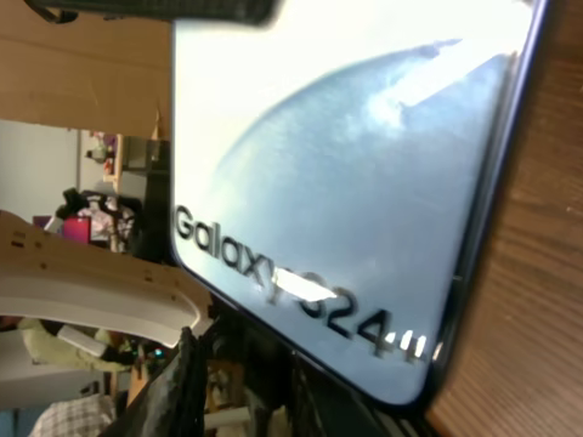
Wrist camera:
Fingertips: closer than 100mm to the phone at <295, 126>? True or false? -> true
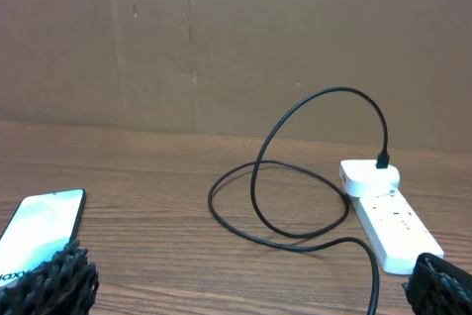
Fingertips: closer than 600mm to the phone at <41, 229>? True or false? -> true
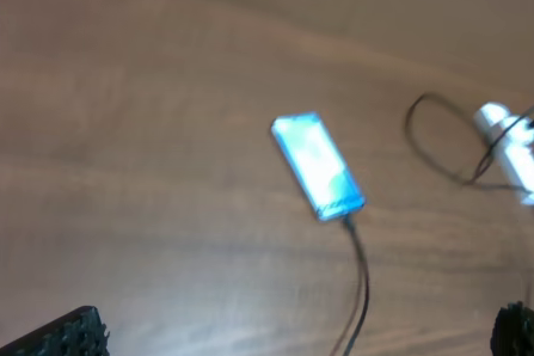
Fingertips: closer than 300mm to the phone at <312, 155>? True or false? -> false
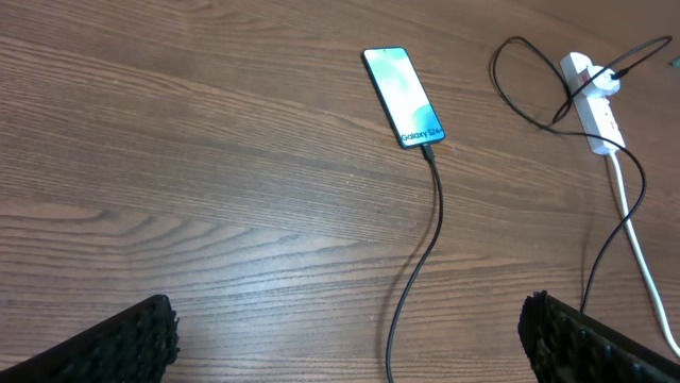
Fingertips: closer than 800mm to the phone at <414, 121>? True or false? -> true
